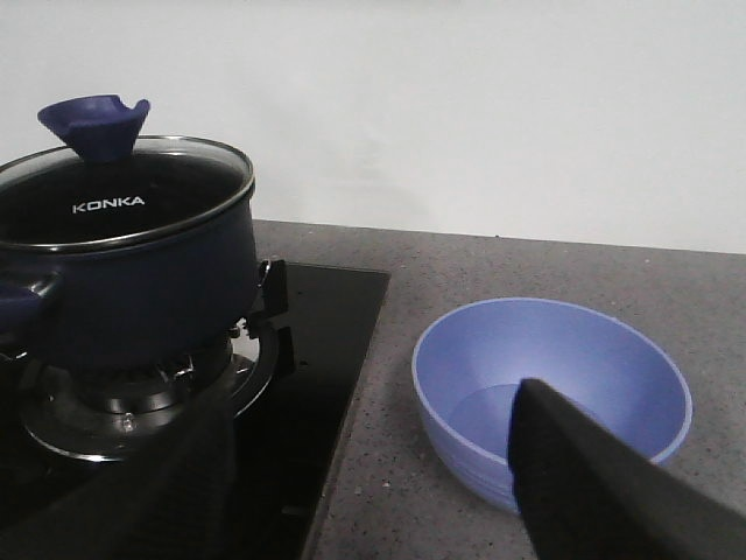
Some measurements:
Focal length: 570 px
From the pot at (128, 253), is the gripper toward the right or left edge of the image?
right
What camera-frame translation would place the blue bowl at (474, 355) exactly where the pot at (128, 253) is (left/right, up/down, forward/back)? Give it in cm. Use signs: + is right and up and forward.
-19.4, 6.6, -9.0
